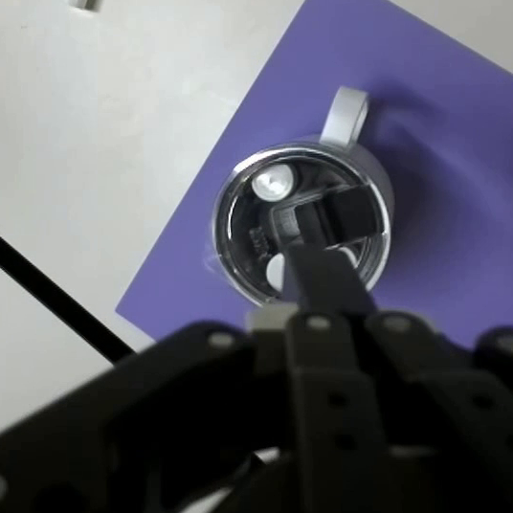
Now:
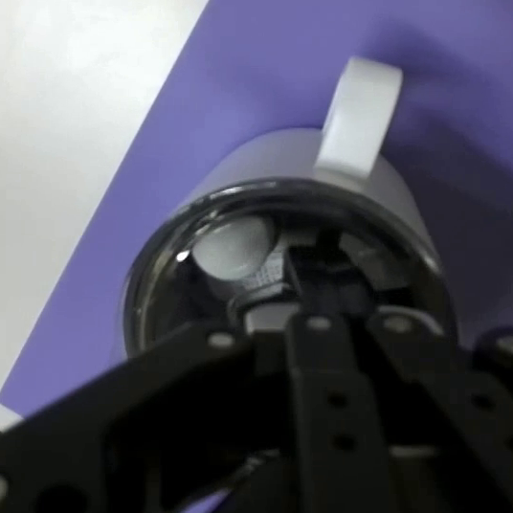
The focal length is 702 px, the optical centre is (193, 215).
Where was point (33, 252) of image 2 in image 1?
[147, 212]
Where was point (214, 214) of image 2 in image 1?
[267, 164]
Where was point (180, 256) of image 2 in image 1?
[247, 188]
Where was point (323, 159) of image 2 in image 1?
[327, 138]
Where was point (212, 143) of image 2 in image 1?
[269, 144]
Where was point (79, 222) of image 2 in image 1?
[180, 193]
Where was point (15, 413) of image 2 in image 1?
[125, 324]
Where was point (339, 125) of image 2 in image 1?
[332, 121]
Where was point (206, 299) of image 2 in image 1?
[259, 215]
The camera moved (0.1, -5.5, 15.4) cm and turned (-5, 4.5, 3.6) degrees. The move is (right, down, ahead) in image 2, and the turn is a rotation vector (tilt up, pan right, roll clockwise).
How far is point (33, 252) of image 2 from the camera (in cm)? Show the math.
In image 1: (147, 212)
Lens distortion: small
Corrected for the turn = (147, 212) rotated by (5, -4.5, -3.6) degrees = (89, 155)
Disparity in y = 155 − 252 = -97 px
Pixels from centre = 155 − 215 = -60 px
Depth = (focal length × move down − pixels from centre × move ahead) ÷ disparity = (702 × (-5.5) − (-60) × 15.4) ÷ (-97) = (-3861 − (-924)) ÷ (-97) = -2937 ÷ (-97) = 30.3 cm
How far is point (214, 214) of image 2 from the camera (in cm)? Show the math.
In image 1: (267, 164)
Lens distortion: small
Corrected for the turn = (267, 164) rotated by (5, -4.5, -3.6) degrees = (207, 99)
Disparity in y = 99 − 214 = -115 px
Pixels from centre = 99 − 215 = -116 px
Depth = (focal length × move down − pixels from centre × move ahead) ÷ disparity = (702 × (-5.5) − (-116) × 15.4) ÷ (-115) = (-3861 − (-1786.4)) ÷ (-115) = -2074.6 ÷ (-115) = 18.0 cm
